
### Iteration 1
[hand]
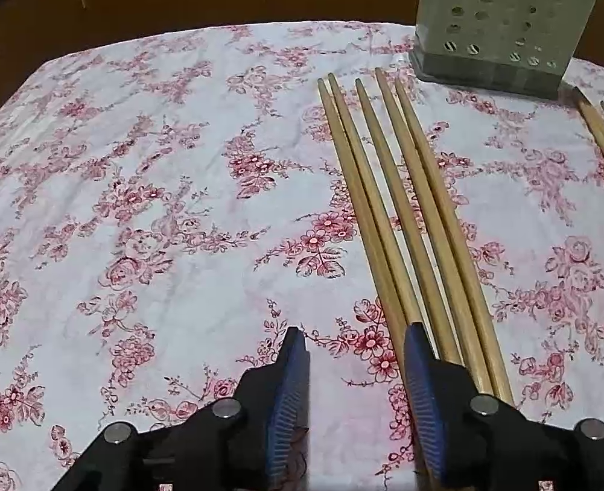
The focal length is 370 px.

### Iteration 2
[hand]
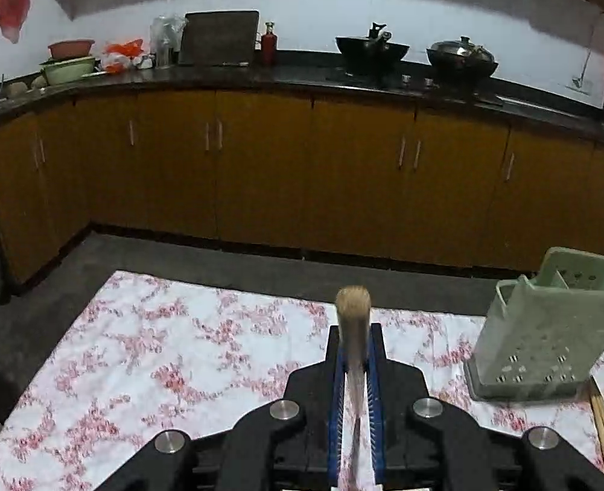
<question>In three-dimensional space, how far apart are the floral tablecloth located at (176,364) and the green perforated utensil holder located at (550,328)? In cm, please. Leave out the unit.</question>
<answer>34</answer>

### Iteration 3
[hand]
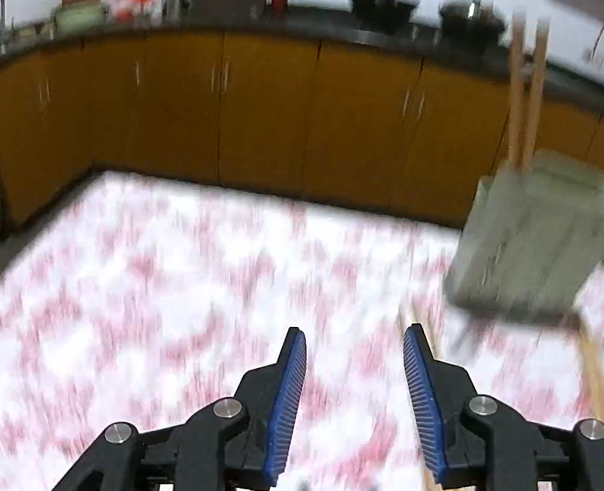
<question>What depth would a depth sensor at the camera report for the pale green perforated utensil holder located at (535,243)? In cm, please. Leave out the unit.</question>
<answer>26</answer>
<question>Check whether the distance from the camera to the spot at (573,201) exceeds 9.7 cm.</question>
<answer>Yes.</answer>

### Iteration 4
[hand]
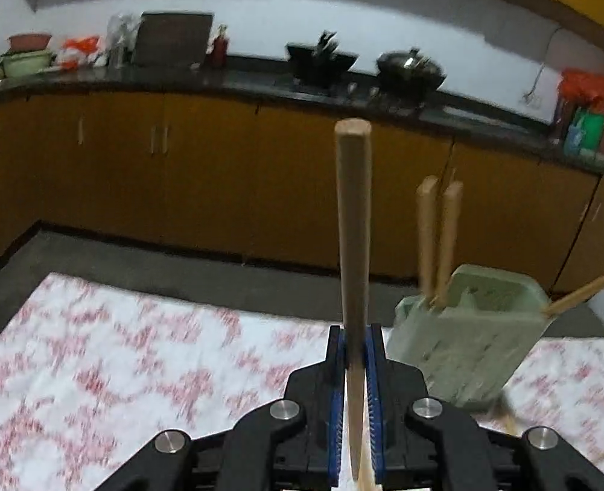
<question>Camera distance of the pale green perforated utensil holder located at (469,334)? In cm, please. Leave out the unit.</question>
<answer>28</answer>
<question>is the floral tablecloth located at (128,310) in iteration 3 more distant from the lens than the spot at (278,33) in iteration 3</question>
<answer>No.</answer>
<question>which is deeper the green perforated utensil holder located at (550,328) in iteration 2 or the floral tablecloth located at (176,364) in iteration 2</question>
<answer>floral tablecloth</answer>
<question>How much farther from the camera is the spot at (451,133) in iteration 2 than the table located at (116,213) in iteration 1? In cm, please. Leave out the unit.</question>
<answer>108</answer>
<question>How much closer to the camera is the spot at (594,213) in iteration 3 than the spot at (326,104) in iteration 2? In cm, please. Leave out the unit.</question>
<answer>107</answer>
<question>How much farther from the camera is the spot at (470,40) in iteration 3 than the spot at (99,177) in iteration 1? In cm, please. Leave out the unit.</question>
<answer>108</answer>
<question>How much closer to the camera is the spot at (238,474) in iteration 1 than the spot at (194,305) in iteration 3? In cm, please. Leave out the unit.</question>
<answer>24</answer>
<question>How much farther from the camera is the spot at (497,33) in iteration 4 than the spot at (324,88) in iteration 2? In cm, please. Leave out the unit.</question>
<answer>29</answer>
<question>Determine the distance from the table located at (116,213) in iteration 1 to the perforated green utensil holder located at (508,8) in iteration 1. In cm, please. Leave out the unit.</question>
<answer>29</answer>
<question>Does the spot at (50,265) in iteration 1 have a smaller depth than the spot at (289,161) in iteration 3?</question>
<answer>Yes.</answer>
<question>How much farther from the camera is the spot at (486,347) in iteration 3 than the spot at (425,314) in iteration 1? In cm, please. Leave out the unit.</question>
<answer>14</answer>
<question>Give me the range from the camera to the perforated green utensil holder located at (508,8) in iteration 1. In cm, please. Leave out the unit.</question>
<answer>19</answer>
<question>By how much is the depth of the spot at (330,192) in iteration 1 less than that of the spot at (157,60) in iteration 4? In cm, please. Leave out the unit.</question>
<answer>148</answer>
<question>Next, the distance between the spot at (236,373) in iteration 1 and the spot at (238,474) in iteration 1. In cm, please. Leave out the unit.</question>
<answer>7</answer>
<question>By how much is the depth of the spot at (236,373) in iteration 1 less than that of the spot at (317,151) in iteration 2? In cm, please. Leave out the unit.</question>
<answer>126</answer>
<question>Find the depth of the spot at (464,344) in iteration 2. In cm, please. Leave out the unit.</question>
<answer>38</answer>
